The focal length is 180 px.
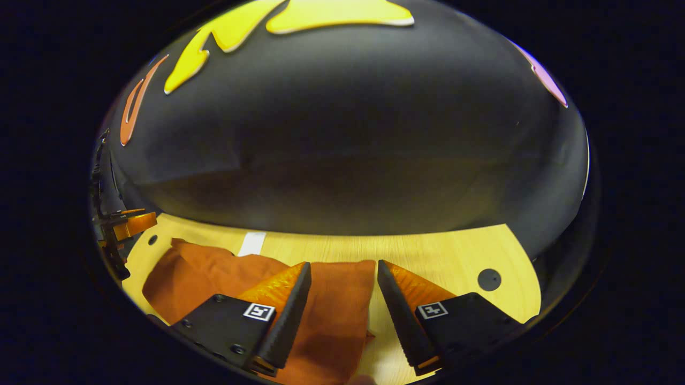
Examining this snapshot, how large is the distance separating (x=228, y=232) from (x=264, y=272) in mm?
175

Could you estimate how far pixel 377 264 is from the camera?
0.788 feet

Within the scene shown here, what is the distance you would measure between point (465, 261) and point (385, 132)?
26.2 cm

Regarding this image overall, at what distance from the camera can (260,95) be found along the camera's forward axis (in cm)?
13.7

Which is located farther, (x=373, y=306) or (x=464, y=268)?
(x=464, y=268)

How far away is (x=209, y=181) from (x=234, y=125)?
13.7 centimetres

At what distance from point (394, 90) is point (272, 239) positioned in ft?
1.081

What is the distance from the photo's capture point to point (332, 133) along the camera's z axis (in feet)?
0.556

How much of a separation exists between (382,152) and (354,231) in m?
0.176

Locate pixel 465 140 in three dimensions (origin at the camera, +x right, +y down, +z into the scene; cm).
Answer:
(14.7, -7.7, 15.8)

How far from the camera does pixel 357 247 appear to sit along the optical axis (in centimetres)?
27.7

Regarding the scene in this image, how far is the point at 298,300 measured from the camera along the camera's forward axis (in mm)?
95

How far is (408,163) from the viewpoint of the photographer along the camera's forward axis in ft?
0.630

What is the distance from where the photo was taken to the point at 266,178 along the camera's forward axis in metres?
0.222

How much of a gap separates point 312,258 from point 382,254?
0.380 ft

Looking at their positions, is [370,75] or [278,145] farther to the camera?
[278,145]

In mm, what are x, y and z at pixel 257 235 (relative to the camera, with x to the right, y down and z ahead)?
(-178, 89, 313)

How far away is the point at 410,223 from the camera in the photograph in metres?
0.280

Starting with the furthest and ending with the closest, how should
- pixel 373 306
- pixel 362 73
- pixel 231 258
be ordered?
pixel 231 258, pixel 373 306, pixel 362 73

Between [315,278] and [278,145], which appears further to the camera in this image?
[315,278]

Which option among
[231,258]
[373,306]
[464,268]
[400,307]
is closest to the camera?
[400,307]

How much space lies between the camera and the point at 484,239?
0.244 metres

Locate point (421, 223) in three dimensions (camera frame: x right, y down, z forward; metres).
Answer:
(0.139, 0.053, 0.279)
